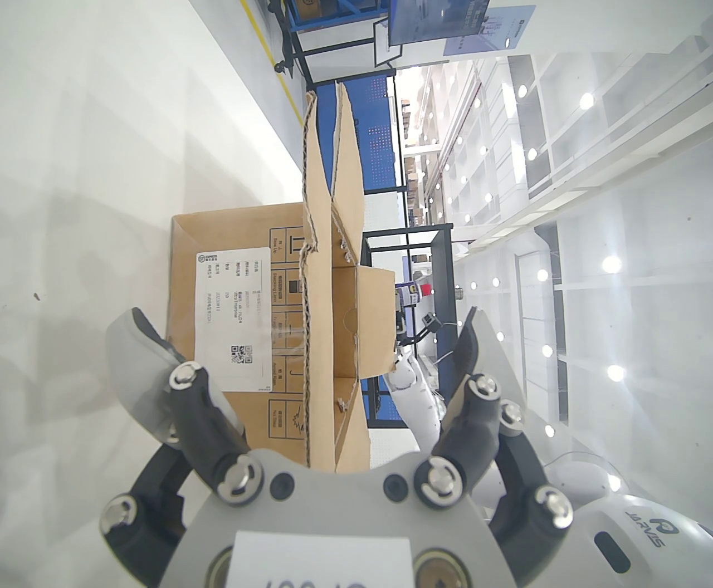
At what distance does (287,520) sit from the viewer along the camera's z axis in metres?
0.054

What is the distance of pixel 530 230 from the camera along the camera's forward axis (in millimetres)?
4728

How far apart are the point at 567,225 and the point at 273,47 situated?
15.691 ft

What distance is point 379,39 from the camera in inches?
96.85

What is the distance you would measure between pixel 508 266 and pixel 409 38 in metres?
4.387

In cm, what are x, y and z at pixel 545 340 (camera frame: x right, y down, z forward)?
(363.6, 74.1, 461.0)

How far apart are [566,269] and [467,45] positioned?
355.9 centimetres

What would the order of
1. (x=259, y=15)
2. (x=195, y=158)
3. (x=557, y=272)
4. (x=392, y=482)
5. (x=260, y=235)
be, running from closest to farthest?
(x=392, y=482) → (x=260, y=235) → (x=195, y=158) → (x=259, y=15) → (x=557, y=272)

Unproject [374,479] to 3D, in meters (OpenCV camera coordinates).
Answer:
(0.008, 0.042, 0.060)

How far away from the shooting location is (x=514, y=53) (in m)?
2.920

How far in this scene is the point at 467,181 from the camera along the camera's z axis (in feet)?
17.181

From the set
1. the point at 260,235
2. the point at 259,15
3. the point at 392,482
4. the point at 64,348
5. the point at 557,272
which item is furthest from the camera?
the point at 557,272

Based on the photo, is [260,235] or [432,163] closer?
[260,235]

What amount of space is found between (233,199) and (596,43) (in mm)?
4680

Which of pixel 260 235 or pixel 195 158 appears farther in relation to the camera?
pixel 195 158

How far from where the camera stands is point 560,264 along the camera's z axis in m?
4.295

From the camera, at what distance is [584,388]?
407.6cm

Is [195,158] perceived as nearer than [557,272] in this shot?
Yes

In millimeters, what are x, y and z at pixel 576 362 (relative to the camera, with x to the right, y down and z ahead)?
(3812, 1032, 4115)

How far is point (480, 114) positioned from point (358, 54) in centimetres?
297.3

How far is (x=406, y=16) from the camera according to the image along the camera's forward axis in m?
2.028

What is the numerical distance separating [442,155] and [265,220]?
5.999 meters

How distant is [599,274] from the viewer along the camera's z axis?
3.766 metres
